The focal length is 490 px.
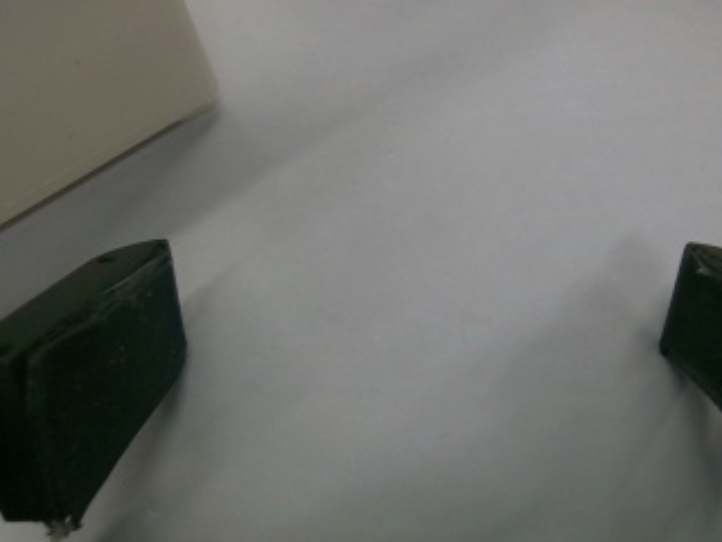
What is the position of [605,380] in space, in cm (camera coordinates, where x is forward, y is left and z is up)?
(9.2, -4.8, -2.1)

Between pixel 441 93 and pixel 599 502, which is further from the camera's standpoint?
pixel 441 93

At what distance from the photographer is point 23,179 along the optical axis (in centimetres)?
10.0

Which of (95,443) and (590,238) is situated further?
(590,238)

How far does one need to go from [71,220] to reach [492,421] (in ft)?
0.320

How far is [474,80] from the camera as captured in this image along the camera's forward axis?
0.123 meters

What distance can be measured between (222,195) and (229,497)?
0.204 feet

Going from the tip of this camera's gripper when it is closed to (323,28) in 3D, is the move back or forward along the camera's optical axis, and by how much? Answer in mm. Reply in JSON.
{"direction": "forward", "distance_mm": 24}

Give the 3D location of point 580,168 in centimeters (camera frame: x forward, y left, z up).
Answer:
(11.2, -5.2, 2.4)

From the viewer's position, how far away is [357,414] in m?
0.091

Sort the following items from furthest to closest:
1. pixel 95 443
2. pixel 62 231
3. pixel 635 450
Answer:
pixel 62 231 → pixel 635 450 → pixel 95 443

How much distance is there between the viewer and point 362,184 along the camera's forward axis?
0.111 meters

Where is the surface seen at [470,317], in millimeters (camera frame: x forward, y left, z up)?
(98, -22, -9)

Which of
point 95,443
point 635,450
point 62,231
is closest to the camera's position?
point 95,443

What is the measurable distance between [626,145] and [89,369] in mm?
118

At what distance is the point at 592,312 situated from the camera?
0.097 m

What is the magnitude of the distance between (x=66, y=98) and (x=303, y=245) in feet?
0.170

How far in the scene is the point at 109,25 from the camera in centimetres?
9.1

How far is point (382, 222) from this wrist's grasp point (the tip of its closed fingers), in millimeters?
9

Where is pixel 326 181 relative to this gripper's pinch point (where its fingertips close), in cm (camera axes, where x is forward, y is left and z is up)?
(0.5, 1.9, 1.6)

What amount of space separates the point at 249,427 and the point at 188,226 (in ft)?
0.148

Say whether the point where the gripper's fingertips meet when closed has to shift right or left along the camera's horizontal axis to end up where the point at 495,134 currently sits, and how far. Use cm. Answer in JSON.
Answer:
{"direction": "right", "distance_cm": 2.1}

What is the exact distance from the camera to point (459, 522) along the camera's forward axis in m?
0.083

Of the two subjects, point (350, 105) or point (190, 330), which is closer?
point (190, 330)

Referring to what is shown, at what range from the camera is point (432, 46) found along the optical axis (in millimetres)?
128

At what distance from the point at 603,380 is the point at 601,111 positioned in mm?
68

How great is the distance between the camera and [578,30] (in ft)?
0.426
